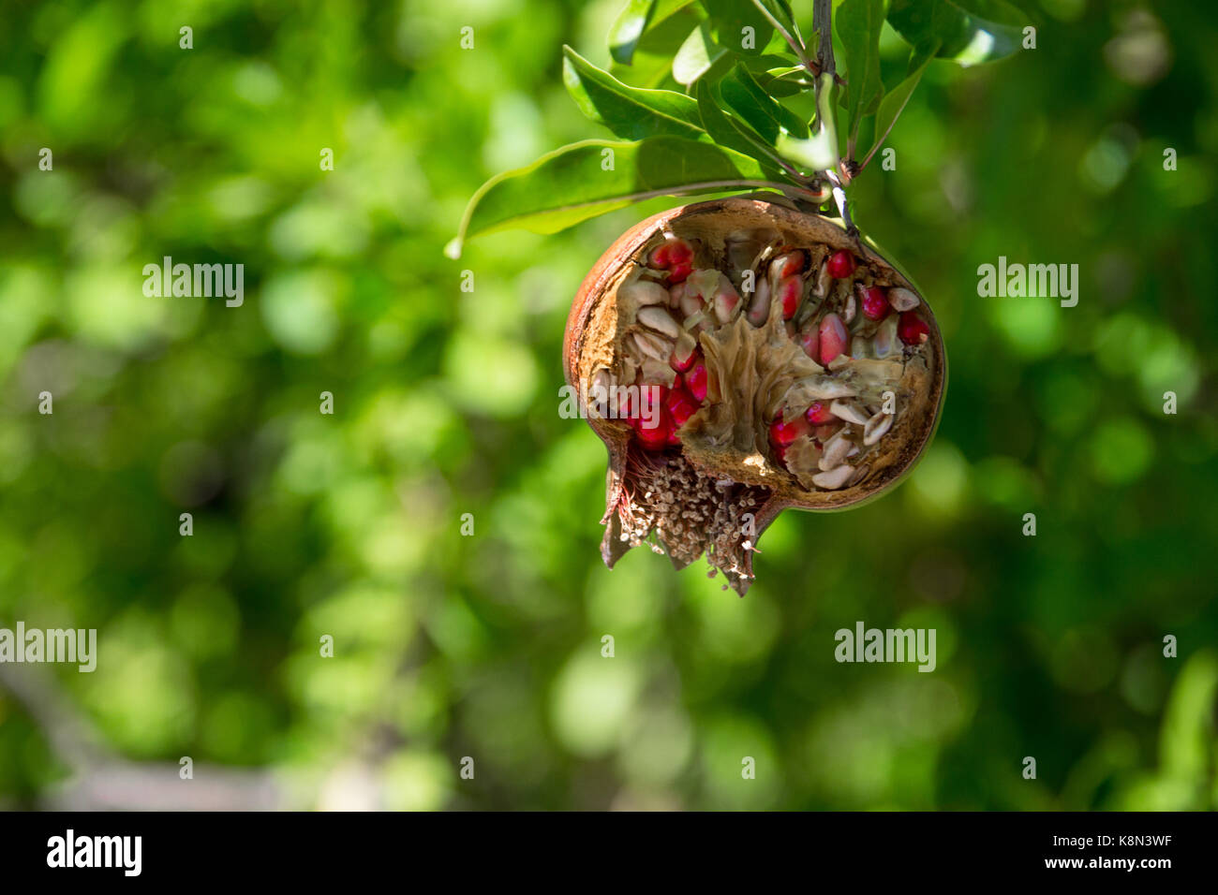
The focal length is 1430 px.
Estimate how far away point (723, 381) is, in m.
0.274
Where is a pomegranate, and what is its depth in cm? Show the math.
Position in the image: (747, 377)
Edge pixels: (612, 454), (908, 283)
Apparent size = √((908 − 612)² + (454 − 283)²) = 342 px
Physical size ≈ 6.4 cm
Depth = focal length × physical size / apparent size = 1430 × 6.4 / 342 = 26.8 cm
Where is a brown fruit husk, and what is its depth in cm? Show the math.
Position in the image: (738, 398)
Edge pixels: (676, 566), (804, 212)
Apparent size = √((804 − 676)² + (566 − 212)²) = 376 px
Physical size ≈ 7.2 cm
Depth = focal length × physical size / apparent size = 1430 × 7.2 / 376 = 27.4 cm
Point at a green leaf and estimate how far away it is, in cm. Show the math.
Position in the image: (598, 185)
Edge pixels: (467, 210), (747, 156)
Apparent size = √((747 − 467)² + (210 − 156)²) = 285 px
Physical size ≈ 4.6 cm
Depth = focal length × physical size / apparent size = 1430 × 4.6 / 285 = 23.1 cm
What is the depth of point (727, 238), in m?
0.265
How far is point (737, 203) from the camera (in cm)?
24.4
